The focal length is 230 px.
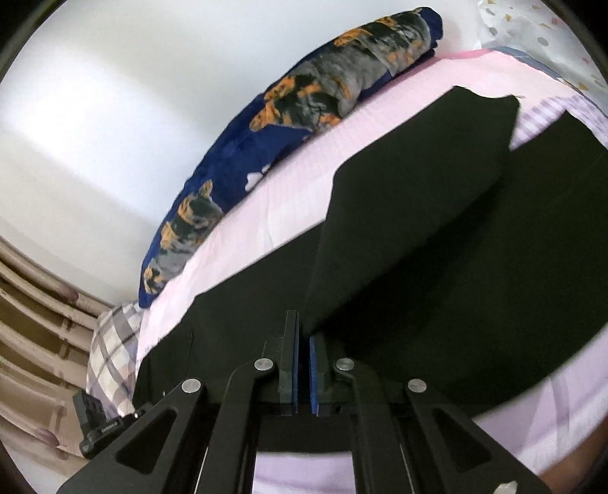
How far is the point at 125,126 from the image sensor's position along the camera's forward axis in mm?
399

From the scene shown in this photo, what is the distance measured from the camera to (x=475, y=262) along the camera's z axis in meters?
0.141

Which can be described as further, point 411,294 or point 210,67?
point 210,67

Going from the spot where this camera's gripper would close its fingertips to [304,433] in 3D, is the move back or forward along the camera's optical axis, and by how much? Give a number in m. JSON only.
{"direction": "forward", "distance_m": 0.039}

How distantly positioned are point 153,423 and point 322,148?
415mm

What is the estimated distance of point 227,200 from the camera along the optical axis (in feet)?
1.528

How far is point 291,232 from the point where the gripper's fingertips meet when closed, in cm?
20.9

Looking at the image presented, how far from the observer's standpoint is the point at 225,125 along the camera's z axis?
471 mm

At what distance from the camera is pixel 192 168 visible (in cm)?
53.7

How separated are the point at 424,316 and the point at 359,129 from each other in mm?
309

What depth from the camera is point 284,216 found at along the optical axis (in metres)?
0.355

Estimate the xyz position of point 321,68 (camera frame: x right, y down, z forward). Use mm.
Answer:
(33, -328, 306)

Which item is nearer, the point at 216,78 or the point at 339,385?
the point at 339,385

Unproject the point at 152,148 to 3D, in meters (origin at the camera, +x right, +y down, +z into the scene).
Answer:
(-0.389, -0.285, 0.468)

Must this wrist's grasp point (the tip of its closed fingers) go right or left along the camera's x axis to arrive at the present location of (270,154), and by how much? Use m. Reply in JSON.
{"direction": "left", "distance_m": 0.062}

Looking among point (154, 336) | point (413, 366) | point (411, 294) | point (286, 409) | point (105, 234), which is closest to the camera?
point (286, 409)

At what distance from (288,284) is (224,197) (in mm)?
286

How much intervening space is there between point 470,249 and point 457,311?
0.049 m

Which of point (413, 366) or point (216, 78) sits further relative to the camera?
point (216, 78)

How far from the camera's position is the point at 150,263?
1.877 ft

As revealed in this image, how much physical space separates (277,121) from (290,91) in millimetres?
61

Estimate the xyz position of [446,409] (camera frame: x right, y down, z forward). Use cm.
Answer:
(4.6, 4.8, 5.3)

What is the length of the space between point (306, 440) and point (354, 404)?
0.154m

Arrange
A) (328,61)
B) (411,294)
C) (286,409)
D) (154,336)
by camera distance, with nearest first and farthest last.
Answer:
(286,409), (411,294), (328,61), (154,336)

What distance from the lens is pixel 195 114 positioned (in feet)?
1.419

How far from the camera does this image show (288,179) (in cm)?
39.9

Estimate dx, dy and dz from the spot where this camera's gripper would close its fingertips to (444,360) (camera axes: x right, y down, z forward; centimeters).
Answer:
(9.8, 3.5, 0.1)
